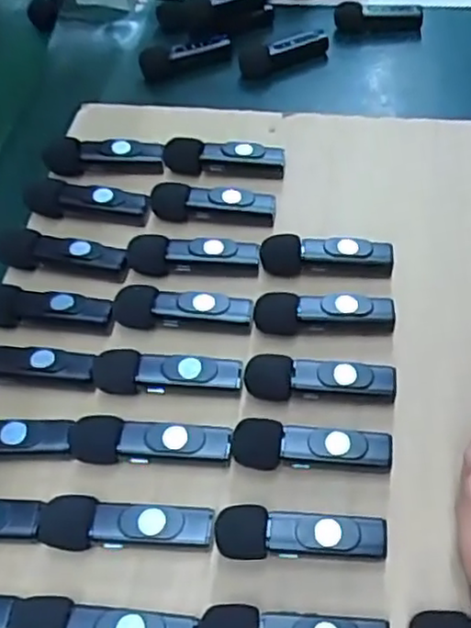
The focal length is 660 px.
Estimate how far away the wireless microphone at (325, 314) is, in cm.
30.7
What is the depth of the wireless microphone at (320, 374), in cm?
28.9
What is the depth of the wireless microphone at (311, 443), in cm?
27.1
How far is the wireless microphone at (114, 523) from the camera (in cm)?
25.3
